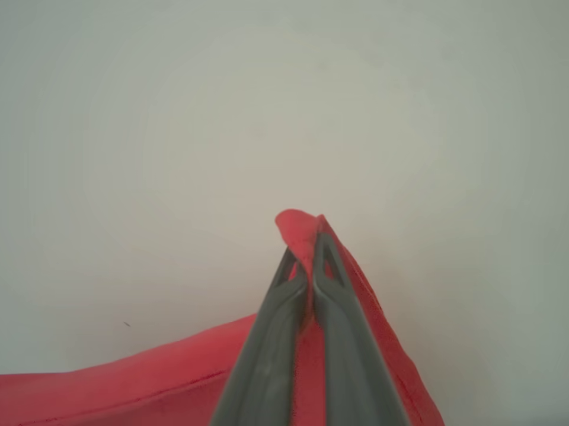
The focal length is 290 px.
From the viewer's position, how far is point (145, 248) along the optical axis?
0.993ft

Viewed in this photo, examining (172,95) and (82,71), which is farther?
(82,71)

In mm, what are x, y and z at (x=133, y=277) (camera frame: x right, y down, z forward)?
(-160, 70, 324)

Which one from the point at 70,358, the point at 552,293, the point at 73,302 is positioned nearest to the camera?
the point at 552,293

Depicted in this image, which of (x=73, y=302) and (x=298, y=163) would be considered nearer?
(x=298, y=163)

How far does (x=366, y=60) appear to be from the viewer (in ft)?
0.685

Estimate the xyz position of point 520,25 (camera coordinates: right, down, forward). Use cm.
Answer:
(15.3, -12.4, 17.3)

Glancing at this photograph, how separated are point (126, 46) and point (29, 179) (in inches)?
8.07

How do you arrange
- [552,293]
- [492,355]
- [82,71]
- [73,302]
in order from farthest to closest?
[73,302], [82,71], [492,355], [552,293]

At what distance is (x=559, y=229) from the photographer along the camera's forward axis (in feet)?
0.599

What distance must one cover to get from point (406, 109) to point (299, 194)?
3.86 inches

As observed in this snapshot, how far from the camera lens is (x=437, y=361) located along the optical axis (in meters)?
0.256

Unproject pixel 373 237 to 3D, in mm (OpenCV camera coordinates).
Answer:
(73, 20, 228)

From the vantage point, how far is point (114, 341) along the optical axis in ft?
1.249

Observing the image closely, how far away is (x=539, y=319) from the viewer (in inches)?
8.30

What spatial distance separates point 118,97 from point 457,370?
41.3 centimetres

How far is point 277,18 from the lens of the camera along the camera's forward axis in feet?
0.807

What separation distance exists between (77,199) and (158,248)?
124 millimetres

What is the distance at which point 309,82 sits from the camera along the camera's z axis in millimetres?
212

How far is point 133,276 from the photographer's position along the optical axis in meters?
0.324

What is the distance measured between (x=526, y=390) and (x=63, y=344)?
574 millimetres

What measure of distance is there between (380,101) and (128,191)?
0.251 metres
